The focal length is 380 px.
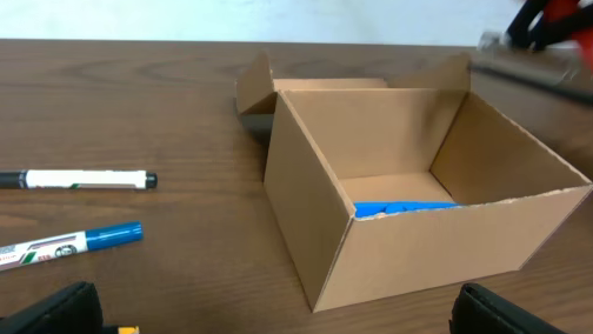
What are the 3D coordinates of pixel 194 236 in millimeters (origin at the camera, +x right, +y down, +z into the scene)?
(-81, 55, 298)

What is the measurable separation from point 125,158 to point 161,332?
0.181 meters

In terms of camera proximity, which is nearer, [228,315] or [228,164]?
[228,315]

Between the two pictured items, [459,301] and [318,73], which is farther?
[318,73]

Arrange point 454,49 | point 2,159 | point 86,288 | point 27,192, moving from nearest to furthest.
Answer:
point 86,288, point 27,192, point 2,159, point 454,49

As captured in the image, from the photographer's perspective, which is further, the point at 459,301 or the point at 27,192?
the point at 27,192

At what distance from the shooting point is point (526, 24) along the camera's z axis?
0.257 m

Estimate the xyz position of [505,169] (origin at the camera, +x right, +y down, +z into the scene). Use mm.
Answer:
(178, 3, 338)

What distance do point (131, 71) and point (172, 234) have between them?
0.283m

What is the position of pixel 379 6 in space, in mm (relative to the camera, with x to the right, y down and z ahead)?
(142, -277, 668)

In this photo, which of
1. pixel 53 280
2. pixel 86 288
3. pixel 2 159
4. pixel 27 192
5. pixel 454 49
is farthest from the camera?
pixel 454 49

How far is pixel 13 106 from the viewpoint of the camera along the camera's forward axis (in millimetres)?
383

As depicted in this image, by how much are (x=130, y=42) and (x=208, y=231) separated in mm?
378

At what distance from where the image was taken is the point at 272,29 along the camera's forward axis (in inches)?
24.75

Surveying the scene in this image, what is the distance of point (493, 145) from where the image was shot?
34.6cm

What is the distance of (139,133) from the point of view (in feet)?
1.265

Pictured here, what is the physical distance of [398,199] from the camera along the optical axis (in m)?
0.378

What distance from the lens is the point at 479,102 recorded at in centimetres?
35.7

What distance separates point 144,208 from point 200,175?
6.3 cm

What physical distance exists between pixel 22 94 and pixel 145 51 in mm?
180

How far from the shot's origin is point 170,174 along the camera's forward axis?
34.7 cm

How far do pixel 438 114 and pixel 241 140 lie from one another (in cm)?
19.8

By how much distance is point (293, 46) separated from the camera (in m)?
0.640
